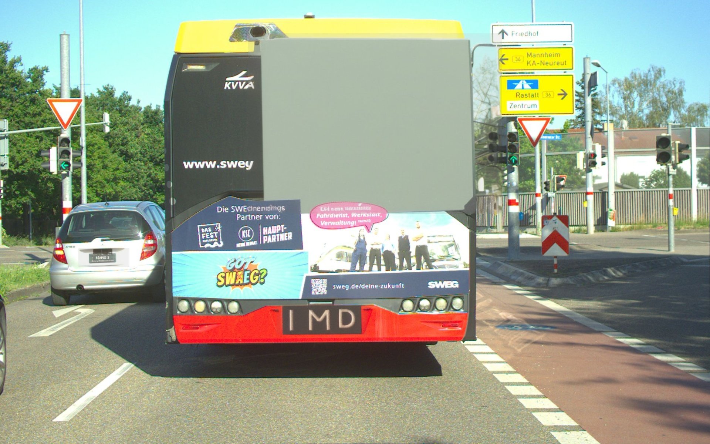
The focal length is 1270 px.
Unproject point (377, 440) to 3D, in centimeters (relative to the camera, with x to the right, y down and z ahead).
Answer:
(16, 144, 825)

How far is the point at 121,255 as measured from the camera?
62.3 ft

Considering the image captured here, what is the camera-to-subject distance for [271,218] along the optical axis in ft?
33.1

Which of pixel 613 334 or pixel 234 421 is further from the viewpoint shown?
pixel 613 334

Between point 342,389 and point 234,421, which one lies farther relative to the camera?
point 342,389

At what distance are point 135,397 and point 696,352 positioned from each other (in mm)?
6187

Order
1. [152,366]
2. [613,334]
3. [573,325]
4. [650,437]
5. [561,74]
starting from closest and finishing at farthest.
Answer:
[650,437], [152,366], [613,334], [573,325], [561,74]

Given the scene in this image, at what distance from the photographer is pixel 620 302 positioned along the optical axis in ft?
64.2

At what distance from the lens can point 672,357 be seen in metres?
12.7

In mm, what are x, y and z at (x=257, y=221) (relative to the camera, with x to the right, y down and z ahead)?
(-761, 31, 10096)

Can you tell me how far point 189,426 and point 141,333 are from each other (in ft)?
21.5

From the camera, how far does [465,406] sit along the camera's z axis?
31.7ft

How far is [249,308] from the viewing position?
1008cm

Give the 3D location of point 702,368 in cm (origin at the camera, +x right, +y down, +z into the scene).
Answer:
(327, 140, 1186)

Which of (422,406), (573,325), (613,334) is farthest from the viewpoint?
(573,325)

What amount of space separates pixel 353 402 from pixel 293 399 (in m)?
0.47

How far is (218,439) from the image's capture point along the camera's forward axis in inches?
324

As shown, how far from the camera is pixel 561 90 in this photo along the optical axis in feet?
100

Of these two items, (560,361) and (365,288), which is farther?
(560,361)

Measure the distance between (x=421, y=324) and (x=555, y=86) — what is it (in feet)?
69.9

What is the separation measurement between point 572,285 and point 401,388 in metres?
13.1

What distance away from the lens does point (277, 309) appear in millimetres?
10101

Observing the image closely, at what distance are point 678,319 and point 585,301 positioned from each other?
2.89 metres
